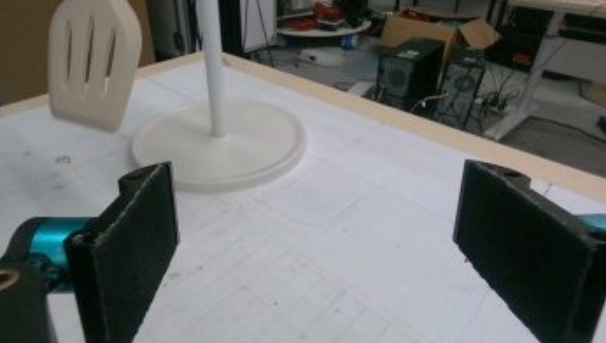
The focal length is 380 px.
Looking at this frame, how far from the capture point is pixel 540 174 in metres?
0.434

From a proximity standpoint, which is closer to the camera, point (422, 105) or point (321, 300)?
point (321, 300)

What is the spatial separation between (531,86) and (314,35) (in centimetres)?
154.2

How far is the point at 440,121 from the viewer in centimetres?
182.2

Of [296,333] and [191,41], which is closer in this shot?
[296,333]

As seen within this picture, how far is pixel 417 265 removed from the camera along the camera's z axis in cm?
31.4

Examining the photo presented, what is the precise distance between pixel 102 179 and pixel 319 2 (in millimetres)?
2994

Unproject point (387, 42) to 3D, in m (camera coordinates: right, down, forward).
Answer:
(0.597, -0.914, 2.739)

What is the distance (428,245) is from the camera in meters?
0.333

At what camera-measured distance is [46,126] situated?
1.597ft

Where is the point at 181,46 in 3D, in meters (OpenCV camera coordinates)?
(-0.740, -0.760, 2.255)

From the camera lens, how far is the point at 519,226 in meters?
0.081

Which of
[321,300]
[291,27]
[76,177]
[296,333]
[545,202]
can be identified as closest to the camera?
[545,202]

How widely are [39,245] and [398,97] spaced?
1.812 meters

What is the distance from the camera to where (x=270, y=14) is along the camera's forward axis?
8.639ft

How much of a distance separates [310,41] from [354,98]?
2.623 meters

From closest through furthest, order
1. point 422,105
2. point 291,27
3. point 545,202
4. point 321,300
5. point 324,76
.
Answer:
point 545,202
point 321,300
point 422,105
point 324,76
point 291,27

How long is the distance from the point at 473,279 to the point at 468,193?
0.777 ft

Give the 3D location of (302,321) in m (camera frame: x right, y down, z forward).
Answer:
(-0.001, 0.104, 0.266)

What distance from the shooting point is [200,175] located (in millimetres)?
388

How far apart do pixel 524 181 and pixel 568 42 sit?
6.660 feet

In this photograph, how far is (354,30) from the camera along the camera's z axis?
298.6 cm
